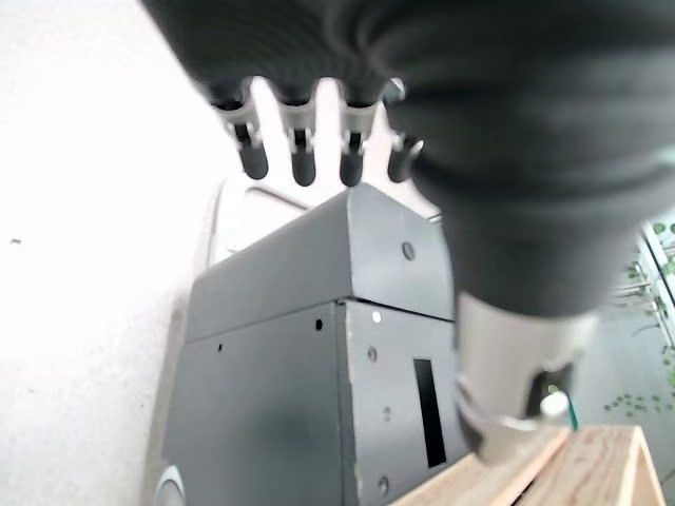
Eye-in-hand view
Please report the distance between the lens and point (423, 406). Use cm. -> 35.1
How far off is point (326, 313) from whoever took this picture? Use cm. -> 30.8
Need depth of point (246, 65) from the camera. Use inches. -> 3.0
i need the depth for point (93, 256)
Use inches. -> 22.1
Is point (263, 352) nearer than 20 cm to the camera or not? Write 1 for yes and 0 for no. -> 0
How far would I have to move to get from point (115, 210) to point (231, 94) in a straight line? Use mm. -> 646
